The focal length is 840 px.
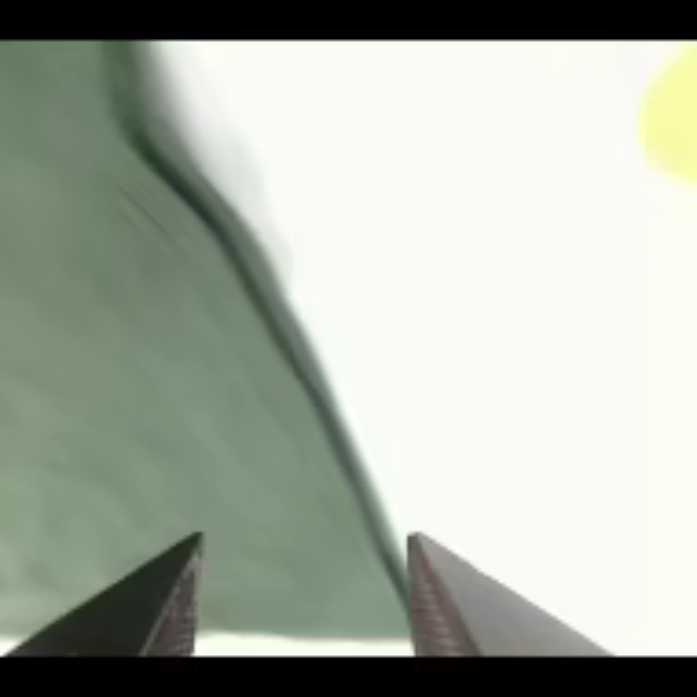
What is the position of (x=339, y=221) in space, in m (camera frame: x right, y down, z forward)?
(-0.002, -0.030, 0.202)

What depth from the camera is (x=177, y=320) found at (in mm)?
236

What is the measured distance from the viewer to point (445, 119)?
0.183m

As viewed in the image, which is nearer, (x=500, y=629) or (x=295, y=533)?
(x=500, y=629)

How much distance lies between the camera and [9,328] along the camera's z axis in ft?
0.878

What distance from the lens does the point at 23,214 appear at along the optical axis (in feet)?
0.793

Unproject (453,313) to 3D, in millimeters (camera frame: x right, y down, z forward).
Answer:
(25, -8, 201)

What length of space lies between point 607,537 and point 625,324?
0.059 meters

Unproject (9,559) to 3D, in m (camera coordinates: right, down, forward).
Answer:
(-0.138, 0.086, 0.332)

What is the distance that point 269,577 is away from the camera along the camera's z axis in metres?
0.273

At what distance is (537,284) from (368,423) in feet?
0.203

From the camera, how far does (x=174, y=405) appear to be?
25.3 centimetres

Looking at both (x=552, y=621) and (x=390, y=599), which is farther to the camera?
(x=390, y=599)

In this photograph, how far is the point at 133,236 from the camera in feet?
0.752

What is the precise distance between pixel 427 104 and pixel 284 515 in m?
0.131

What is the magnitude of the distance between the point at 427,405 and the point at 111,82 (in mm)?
113

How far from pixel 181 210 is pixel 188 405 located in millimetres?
62

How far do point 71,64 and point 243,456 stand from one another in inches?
4.63

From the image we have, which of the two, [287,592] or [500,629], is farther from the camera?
[287,592]

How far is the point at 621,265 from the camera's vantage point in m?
0.181

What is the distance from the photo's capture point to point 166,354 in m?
0.244
